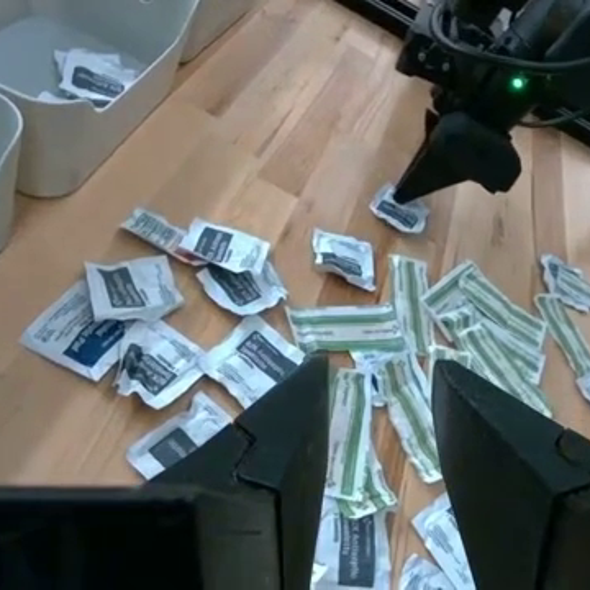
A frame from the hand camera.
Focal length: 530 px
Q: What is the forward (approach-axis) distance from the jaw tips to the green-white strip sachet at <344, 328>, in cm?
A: Still 24.0 cm.
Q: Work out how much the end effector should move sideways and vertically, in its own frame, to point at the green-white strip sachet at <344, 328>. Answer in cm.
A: It's 0.7 cm to the left and 8.8 cm down in the gripper's frame.
